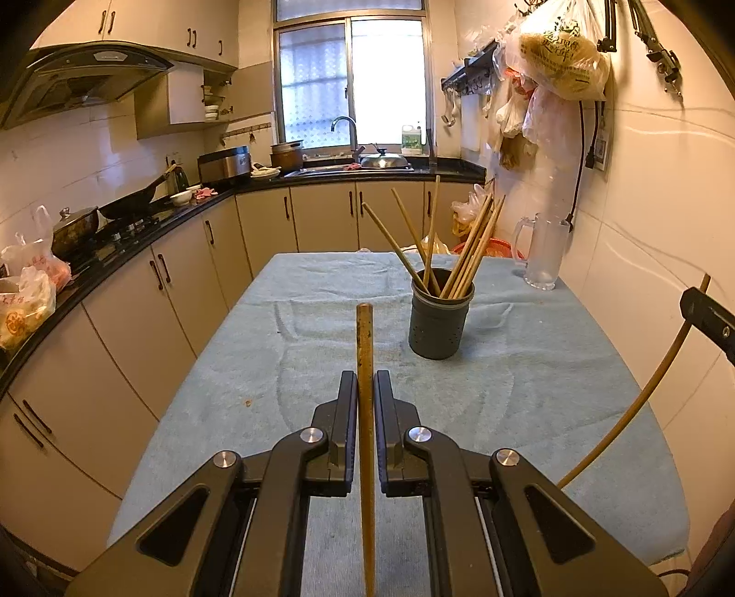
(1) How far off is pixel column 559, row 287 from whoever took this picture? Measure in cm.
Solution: About 52.9 cm.
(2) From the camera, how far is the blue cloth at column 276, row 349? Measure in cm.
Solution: About 40.0 cm.
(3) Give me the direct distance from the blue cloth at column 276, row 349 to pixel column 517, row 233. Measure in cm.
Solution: About 52.2 cm.
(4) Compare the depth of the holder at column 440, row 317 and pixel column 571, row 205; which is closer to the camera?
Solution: The holder at column 440, row 317.
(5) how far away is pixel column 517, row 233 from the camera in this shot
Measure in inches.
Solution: About 20.8 in.
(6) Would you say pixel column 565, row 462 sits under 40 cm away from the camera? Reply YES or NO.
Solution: YES.
